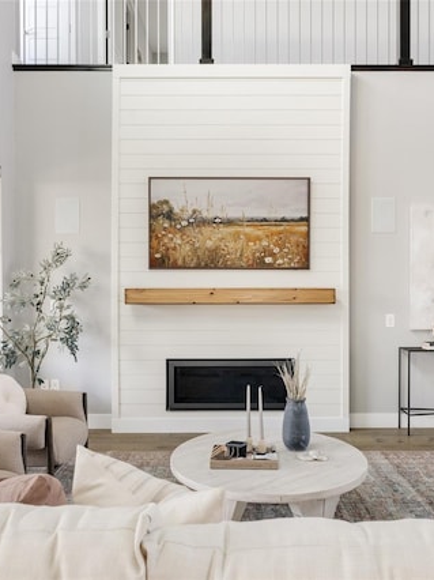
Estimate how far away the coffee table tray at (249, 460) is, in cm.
267.2
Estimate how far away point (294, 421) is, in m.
2.916
